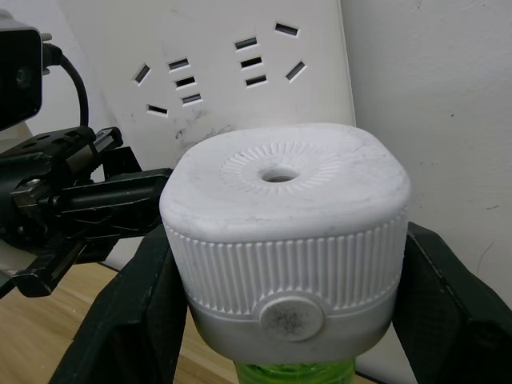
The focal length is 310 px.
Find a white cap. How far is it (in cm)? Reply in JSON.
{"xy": [285, 218], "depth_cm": 5.7}
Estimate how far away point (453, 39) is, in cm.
14.7
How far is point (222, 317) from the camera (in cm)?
6.8
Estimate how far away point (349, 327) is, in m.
0.067
